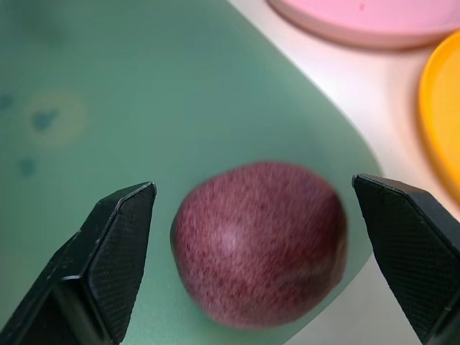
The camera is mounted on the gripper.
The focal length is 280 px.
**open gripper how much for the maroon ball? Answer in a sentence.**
The span of the maroon ball from edge to edge is 6.0 cm.

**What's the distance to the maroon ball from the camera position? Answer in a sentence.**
Relative to the camera, the maroon ball sits at a depth of 8.8 cm.

